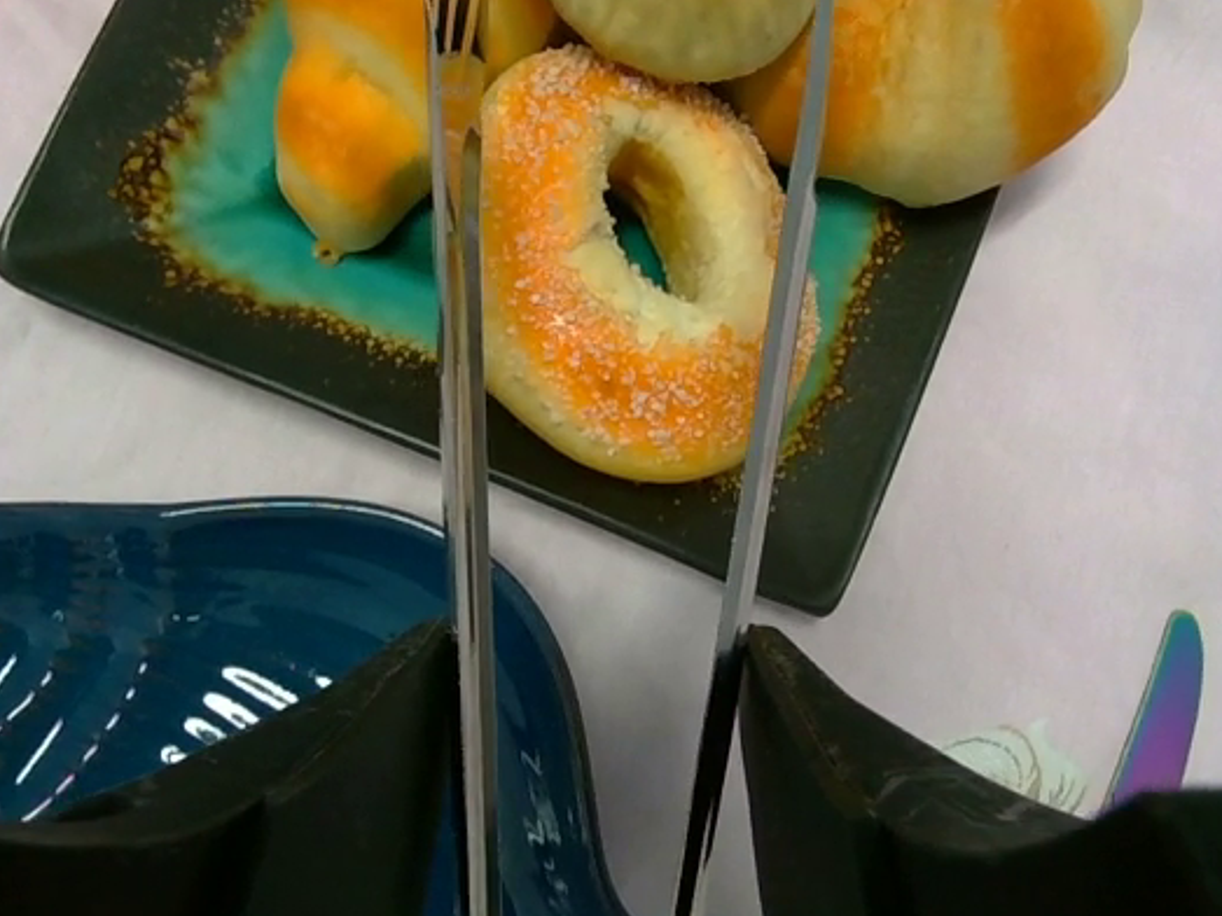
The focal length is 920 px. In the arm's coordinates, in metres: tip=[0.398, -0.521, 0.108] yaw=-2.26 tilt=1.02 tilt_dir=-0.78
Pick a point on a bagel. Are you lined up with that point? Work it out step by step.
Bagel: pixel (627, 276)
Spot straight below the gripper: (570, 646)
Offset right in the image ≈ 0.009 m
Offset up in the image ≈ 0.076 m
Image right, in the arm's axes = (cos(yaw), sin(yaw)) = (cos(-2.26), sin(-2.26)) = (-0.636, -0.772)
Image up, in the arm's axes = (-sin(yaw), cos(yaw)) = (0.772, -0.636)
Move = offset right * image right + offset up * image up = 0.009 * (-0.636, -0.772) + 0.076 * (0.772, -0.636) = (0.053, -0.055) m
New position = tip + move = (0.398, -0.521) + (0.053, -0.055) = (0.451, -0.576) m
Length of the move = sqrt(0.053^2 + (-0.055)^2) = 0.076 m
Lined up (within 0.02 m)? 0.076 >= 0.02, so no
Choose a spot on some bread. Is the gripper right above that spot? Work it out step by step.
Bread: pixel (683, 5)
Spot straight below the gripper: (570, 646)
Offset right in the image ≈ 0.016 m
Offset up in the image ≈ 0.118 m
Image right, in the arm's axes = (cos(yaw), sin(yaw)) = (cos(-2.26), sin(-2.26)) = (-0.636, -0.772)
Image up, in the arm's axes = (-sin(yaw), cos(yaw)) = (0.772, -0.636)
Move = offset right * image right + offset up * image up = 0.016 * (-0.636, -0.772) + 0.118 * (0.772, -0.636) = (0.081, -0.087) m
New position = tip + move = (0.398, -0.521) + (0.081, -0.087) = (0.479, -0.608) m
Length of the move = sqrt(0.081^2 + (-0.087)^2) = 0.119 m
Lined up (within 0.02 m)? 0.119 >= 0.02, so no
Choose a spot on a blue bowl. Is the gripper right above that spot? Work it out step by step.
Blue bowl: pixel (113, 674)
Spot straight below the gripper: (570, 646)
Offset right in the image ≈ -0.099 m
Offset up in the image ≈ -0.006 m
Image right, in the arm's axes = (cos(yaw), sin(yaw)) = (cos(-2.26), sin(-2.26)) = (-0.636, -0.772)
Image up, in the arm's axes = (-sin(yaw), cos(yaw)) = (0.772, -0.636)
Move = offset right * image right + offset up * image up = -0.099 * (-0.636, -0.772) + (-0.006) * (0.772, -0.636) = (0.058, 0.080) m
New position = tip + move = (0.398, -0.521) + (0.058, 0.080) = (0.456, -0.441) m
Length of the move = sqrt(0.058^2 + 0.080^2) = 0.099 m
Lined up (within 0.02 m)? 0.099 >= 0.02, so no
